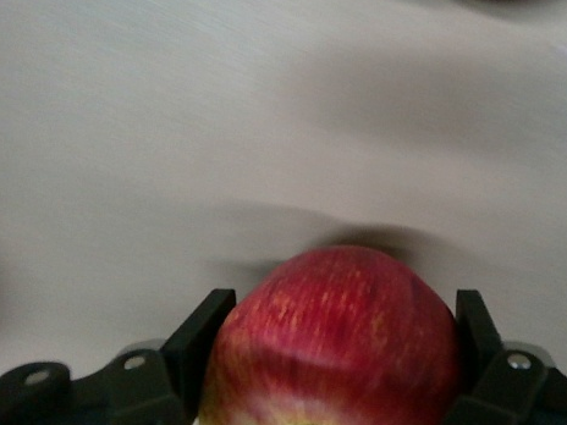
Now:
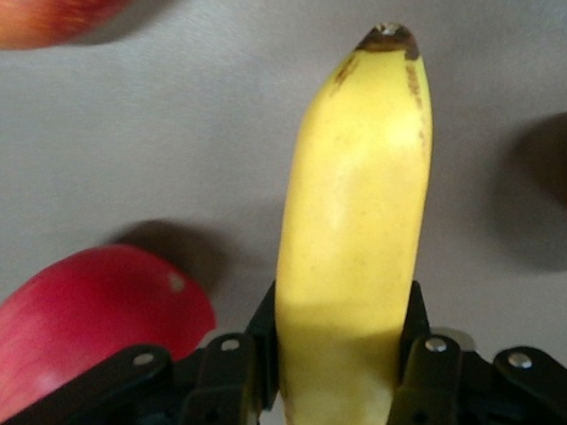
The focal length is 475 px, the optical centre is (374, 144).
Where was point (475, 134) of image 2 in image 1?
[277, 215]
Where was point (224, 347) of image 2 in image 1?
on the gripper
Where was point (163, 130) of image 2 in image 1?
out of view
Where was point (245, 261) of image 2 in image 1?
out of view
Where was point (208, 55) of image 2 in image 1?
[2, 32]
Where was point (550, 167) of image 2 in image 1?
hidden
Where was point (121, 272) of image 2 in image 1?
out of view
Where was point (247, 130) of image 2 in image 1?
[25, 127]
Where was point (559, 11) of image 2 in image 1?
[403, 108]
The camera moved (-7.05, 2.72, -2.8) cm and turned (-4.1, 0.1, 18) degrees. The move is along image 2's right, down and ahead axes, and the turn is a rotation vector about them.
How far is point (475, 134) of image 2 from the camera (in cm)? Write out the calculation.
In image 1: (277, 215)
Lens distortion: small
Without the rotation = (277, 215) rotated by (4.1, -0.1, -18) degrees = (298, 207)
Parallax in x = 298 − 475 = -177 px
Pixels from centre = 298 − 374 = -76 px
Depth = (focal length × move right − pixels from centre × move ahead) ÷ parallax = (475 × (-7.05) − (-76) × (-2.8)) ÷ (-177) = (-3348.75 − 212.8) ÷ (-177) = -3561.55 ÷ (-177) = 20.1 cm
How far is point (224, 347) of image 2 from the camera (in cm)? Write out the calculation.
In image 1: it moves with the camera, so can't triangulate
Depth by eye ≈ 11.6 cm
